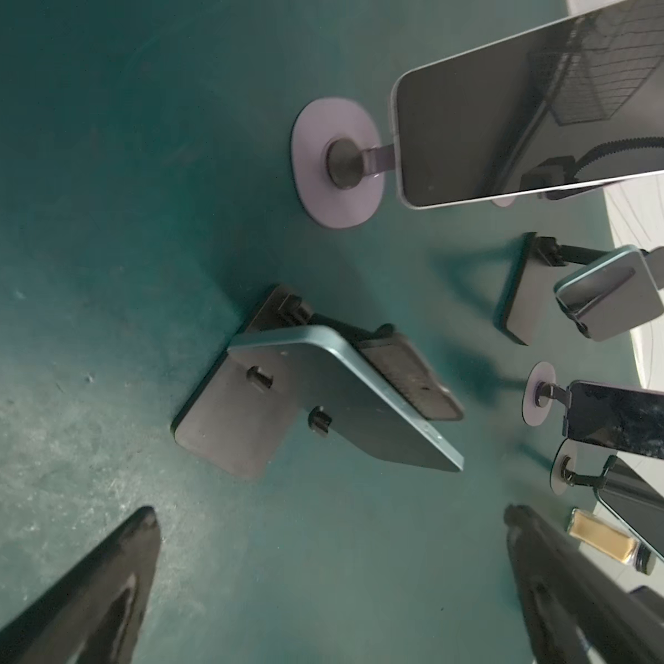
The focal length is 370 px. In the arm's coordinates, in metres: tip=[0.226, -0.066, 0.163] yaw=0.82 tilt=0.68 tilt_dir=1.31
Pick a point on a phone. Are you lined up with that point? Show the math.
Phone: pixel (608, 95)
Going straight down, the gripper lands at: (171, 372)
Offset right in the picture ≈ 0.163 m
Offset up in the picture ≈ 0.133 m
Picture right, in the arm's axes = (cos(yaw), sin(yaw)) = (cos(0.82), sin(0.82)) = (0.682, 0.731)
Picture up, in the arm's axes = (-sin(yaw), cos(yaw)) = (-0.731, 0.682)
Move = offset right × picture right + offset up × picture up = 0.163 × (0.682, 0.731) + 0.133 × (-0.731, 0.682) = (0.014, 0.210) m
Goal = tip + move = (0.226, -0.066) + (0.014, 0.210) = (0.240, 0.144) m
Length of the move = √(0.014² + 0.210²) = 0.210 m
Lined up (within 0.02 m)? 0.210 ≥ 0.02, so no
